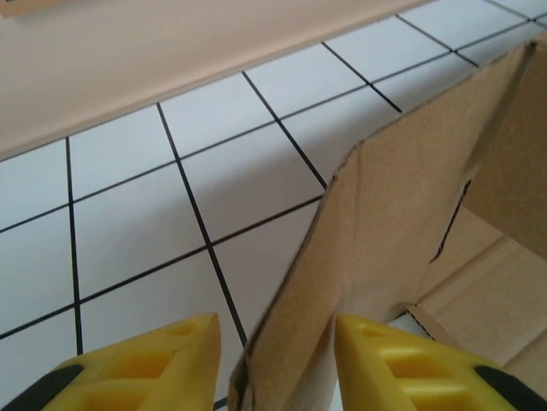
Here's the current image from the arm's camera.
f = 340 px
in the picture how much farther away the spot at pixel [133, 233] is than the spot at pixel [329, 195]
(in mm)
around 191 millimetres
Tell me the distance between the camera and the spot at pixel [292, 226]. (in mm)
around 247 millimetres
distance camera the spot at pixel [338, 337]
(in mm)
around 90 millimetres
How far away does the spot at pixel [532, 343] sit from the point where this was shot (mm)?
around 181 millimetres
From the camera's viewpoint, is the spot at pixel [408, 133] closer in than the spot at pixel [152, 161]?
yes
